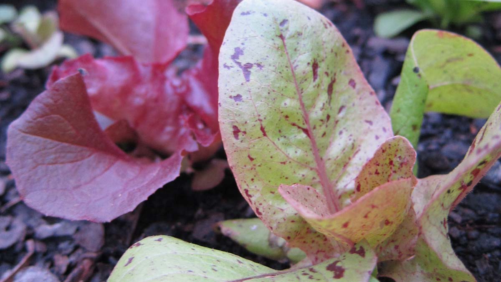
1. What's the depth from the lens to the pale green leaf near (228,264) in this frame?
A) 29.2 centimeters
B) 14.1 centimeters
B)
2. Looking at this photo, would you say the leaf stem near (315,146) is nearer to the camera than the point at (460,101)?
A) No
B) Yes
B)
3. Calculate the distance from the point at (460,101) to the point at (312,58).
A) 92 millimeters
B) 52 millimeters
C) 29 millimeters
B)
